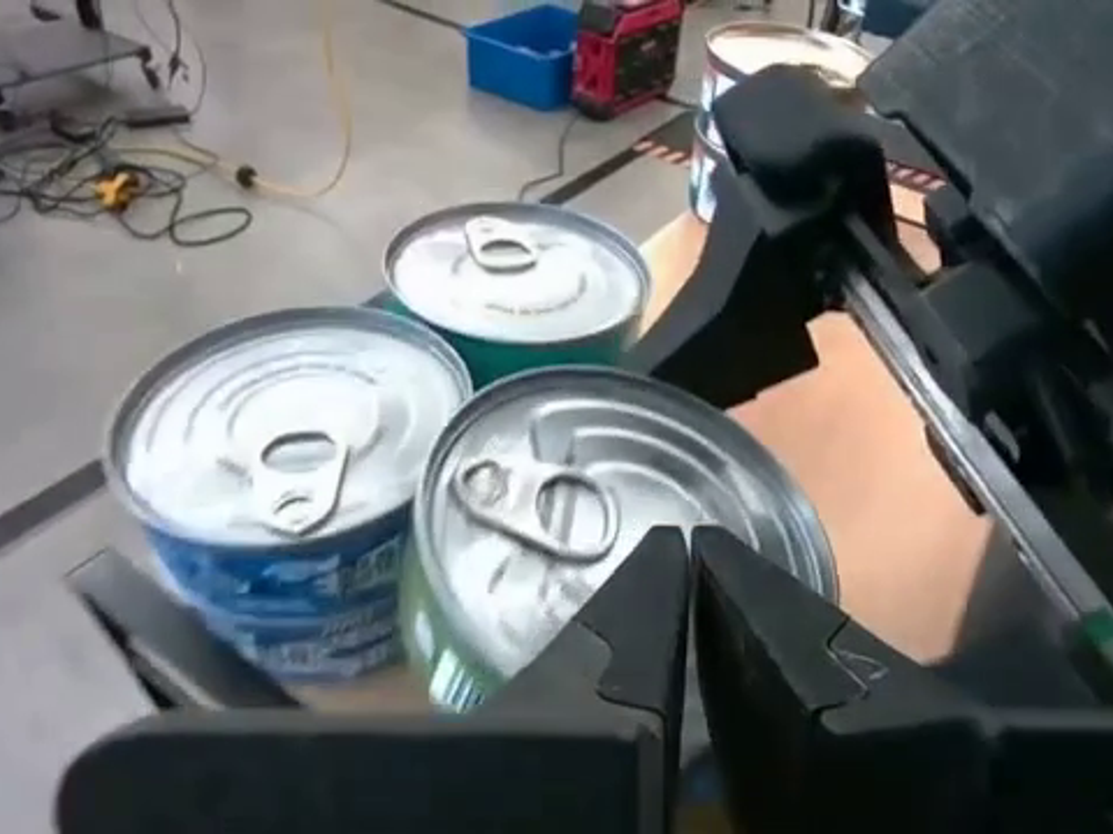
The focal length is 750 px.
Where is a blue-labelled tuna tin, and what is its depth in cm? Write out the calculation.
Pixel: (277, 425)
Endpoints: (213, 619), (326, 310)
Apparent size = √((326 - 213)² + (619 - 310)²) = 329 px
True size ≈ 8.9 cm
Distance from the camera = focal length × true size / apparent size = 750 × 8.9 / 329 = 20.3 cm
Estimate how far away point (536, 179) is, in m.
2.506
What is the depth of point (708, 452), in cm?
16.5
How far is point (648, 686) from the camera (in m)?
0.061
